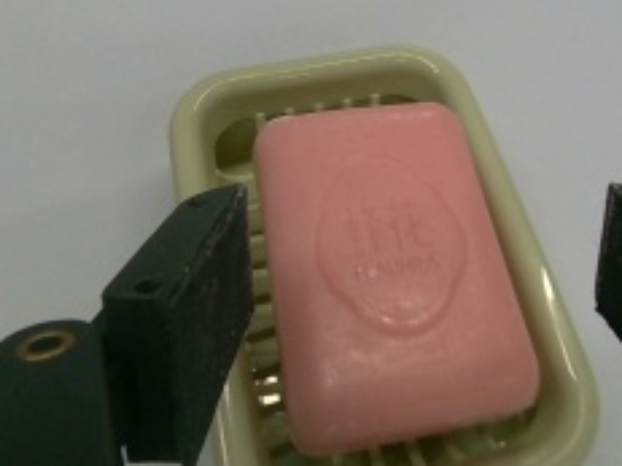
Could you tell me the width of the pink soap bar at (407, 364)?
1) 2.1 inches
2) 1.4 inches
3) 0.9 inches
1
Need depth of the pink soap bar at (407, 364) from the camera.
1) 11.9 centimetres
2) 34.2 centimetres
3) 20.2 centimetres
1
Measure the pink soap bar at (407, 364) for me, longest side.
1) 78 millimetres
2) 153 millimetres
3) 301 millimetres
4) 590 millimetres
1
